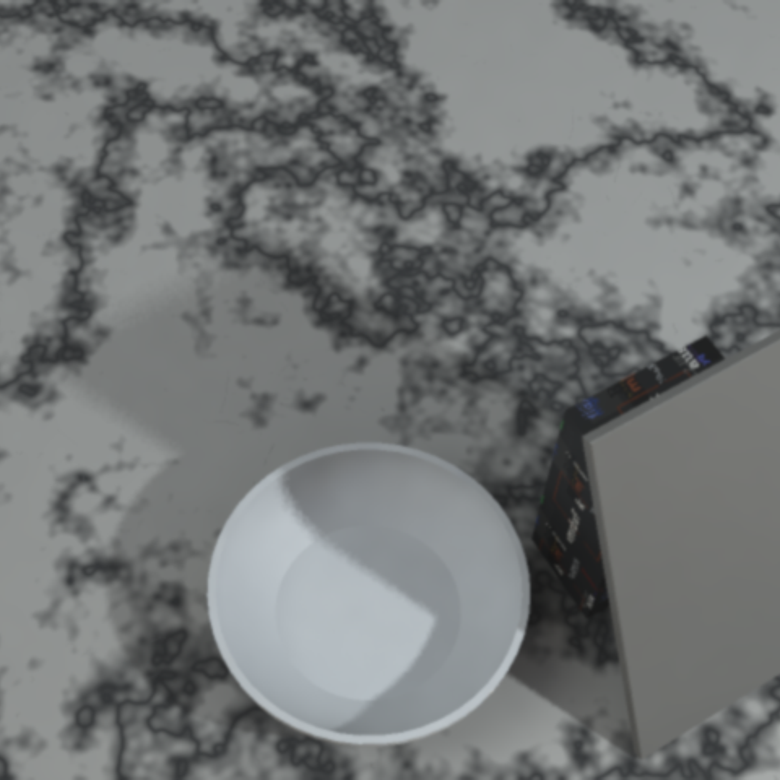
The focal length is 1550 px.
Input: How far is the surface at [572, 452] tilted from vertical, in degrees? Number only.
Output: 0
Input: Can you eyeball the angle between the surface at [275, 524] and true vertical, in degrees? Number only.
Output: 49
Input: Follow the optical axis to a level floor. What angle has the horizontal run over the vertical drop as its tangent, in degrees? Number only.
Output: 29
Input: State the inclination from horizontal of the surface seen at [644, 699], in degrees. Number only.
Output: 64
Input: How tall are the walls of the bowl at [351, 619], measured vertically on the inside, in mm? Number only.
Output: 25
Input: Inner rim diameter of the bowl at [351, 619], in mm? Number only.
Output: 114
